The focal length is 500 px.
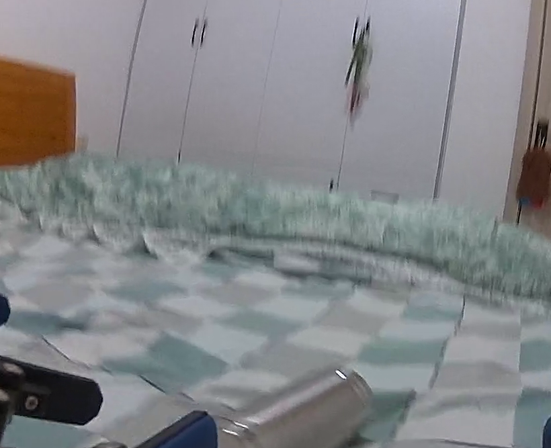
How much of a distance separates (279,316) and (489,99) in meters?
1.710

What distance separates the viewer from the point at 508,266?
906 millimetres

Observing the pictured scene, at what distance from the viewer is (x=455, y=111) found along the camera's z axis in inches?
80.52

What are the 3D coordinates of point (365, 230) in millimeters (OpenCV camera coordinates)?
(181, 13, 1002)

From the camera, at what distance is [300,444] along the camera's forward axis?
0.295 meters

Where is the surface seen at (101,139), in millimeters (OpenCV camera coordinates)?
(-968, -480, 2621)

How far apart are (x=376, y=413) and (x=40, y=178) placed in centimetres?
141.4

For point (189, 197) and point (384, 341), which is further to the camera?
point (189, 197)

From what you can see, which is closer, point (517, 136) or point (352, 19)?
point (517, 136)

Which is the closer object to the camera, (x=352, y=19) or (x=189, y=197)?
(x=189, y=197)

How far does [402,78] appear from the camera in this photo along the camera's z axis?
2131mm

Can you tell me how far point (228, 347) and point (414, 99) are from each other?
5.986 feet

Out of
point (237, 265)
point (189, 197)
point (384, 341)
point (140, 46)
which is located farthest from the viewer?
point (140, 46)

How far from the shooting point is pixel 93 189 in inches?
53.51

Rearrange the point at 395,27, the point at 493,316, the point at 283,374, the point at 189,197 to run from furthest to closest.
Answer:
1. the point at 395,27
2. the point at 189,197
3. the point at 493,316
4. the point at 283,374

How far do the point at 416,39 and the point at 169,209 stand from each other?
146.1 centimetres

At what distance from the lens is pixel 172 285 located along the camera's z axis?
81.1 centimetres

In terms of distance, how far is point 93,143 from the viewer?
2.561 m

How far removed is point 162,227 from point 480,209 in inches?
55.74

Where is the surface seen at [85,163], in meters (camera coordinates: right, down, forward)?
(-0.598, -0.200, 1.475)

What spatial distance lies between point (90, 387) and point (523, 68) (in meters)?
2.212

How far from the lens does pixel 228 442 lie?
0.267m

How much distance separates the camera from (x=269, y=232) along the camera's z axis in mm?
1061
